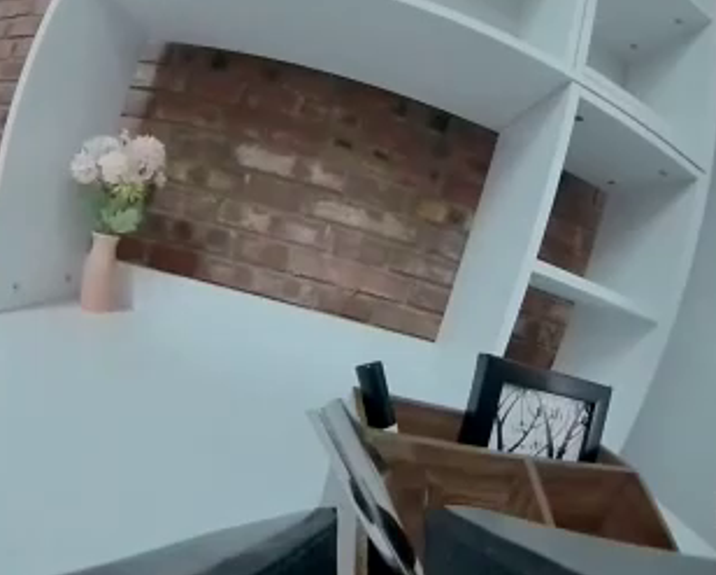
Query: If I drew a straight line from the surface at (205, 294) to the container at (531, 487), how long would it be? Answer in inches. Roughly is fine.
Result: Around 24 in.
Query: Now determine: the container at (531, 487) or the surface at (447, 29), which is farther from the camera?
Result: The surface at (447, 29).
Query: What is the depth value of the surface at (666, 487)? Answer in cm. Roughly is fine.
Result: Around 56 cm.
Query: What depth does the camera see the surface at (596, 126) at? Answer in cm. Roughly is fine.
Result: Around 44 cm.
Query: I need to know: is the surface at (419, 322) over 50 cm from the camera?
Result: Yes.
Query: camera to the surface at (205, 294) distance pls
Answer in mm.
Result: Around 616 mm.
